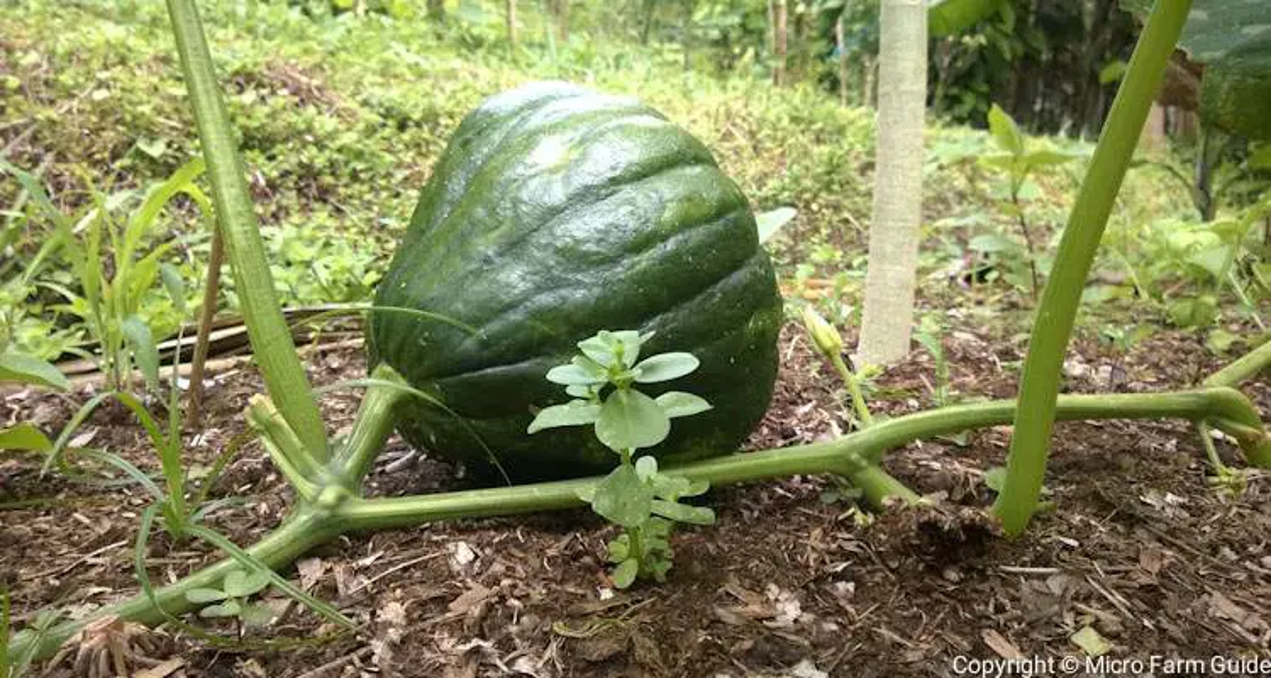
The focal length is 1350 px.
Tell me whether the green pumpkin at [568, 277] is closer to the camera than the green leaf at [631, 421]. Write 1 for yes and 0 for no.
0
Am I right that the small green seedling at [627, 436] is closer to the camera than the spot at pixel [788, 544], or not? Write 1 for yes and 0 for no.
1
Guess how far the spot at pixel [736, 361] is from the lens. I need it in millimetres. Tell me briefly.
Depth: 707 mm.
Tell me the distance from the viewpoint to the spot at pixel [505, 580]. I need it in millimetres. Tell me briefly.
Estimated at 637 mm.
